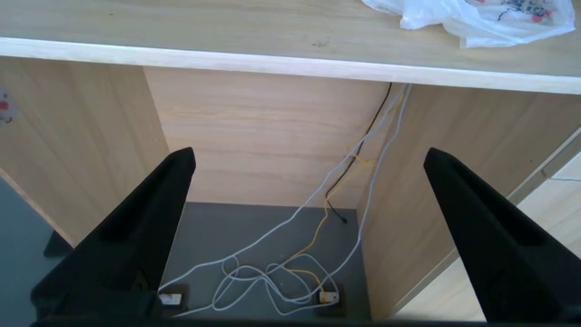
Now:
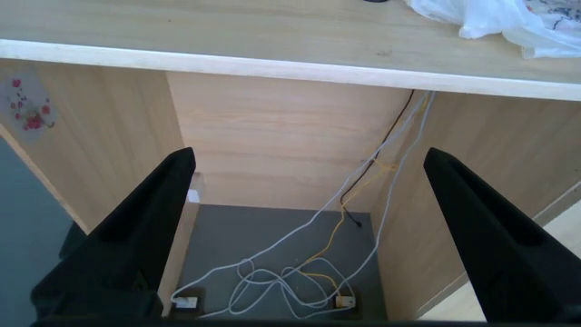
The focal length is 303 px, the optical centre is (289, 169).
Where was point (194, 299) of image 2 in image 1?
[178, 295]
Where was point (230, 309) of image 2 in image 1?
[213, 305]
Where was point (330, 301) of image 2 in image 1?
[314, 296]
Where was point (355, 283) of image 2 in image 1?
[338, 279]
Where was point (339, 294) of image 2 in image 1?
[322, 290]
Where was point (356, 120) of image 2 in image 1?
[336, 116]
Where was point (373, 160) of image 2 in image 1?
[354, 156]
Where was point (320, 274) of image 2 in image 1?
[304, 270]
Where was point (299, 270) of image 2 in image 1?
[283, 266]
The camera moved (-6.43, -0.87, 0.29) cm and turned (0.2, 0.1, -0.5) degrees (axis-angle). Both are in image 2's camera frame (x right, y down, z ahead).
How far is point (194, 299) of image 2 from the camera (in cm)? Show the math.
Same point in image 1: (178, 295)
Lens distortion: small
With the camera's turn undone = (178, 295) rotated by (-0.2, -0.1, 0.5) degrees = (176, 295)
Shift in x = 176 - 194 = -18 px
Pixels from centre = 176 - 289 = -113 px
Depth = (focal length * move right - pixels from centre * move ahead) / shift = (303 * (-6.43) - (-113) * 0.29) / (-18) = (-1948.29 - (-32.77)) / (-18) = -1915.52 / (-18) = 106.4 cm
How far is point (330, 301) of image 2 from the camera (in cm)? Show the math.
Same point in image 1: (314, 296)
Lens distortion: small
With the camera's turn undone = (314, 296) rotated by (-0.2, -0.1, 0.5) degrees = (312, 297)
Shift in x = 312 - 330 = -18 px
Pixels from centre = 312 - 289 = 23 px
Depth = (focal length * move right - pixels from centre * move ahead) / shift = (303 * (-6.43) - 23 * 0.29) / (-18) = (-1948.29 - 6.67) / (-18) = -1954.96 / (-18) = 108.6 cm
